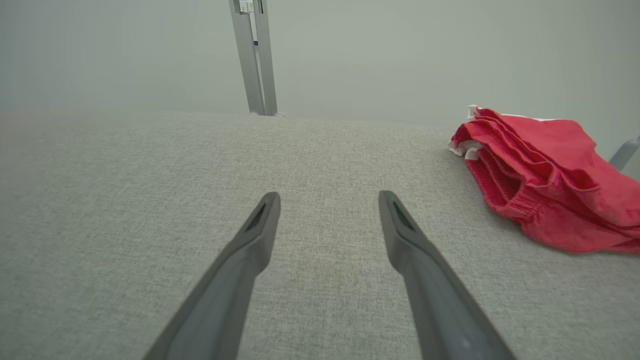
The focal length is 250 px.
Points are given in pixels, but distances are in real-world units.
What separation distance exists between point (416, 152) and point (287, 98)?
1.478 ft

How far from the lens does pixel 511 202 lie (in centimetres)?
16.6

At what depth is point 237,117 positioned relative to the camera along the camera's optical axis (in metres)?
0.355

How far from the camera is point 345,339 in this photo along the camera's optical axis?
12.5 centimetres

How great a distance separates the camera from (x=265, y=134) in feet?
0.990

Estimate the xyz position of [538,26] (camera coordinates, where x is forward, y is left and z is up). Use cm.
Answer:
(47.8, -45.4, 31.5)

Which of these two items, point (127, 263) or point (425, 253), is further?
point (127, 263)

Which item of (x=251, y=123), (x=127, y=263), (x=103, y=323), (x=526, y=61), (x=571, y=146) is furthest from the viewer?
(x=526, y=61)

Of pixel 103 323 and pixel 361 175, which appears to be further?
pixel 361 175

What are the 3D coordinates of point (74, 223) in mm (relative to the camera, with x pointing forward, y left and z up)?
(178, 184, -33)

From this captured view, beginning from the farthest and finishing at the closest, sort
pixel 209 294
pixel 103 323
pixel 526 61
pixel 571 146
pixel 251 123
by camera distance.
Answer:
pixel 526 61 > pixel 251 123 > pixel 571 146 > pixel 103 323 > pixel 209 294

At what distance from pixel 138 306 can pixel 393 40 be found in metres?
0.604

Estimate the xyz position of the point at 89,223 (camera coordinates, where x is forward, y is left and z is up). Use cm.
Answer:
(17.8, 17.1, -3.3)

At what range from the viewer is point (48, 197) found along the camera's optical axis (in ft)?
0.659

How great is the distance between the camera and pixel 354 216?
7.45 inches

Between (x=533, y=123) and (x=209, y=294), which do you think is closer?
(x=209, y=294)

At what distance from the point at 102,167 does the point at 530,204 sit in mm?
364

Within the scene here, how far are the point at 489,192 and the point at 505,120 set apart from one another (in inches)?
2.52

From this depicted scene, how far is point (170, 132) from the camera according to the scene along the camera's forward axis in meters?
0.298

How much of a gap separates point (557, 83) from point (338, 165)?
643 millimetres

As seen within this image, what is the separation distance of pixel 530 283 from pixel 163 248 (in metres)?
0.239

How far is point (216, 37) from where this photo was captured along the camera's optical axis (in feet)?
1.849

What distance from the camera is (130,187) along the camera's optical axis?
0.691 feet
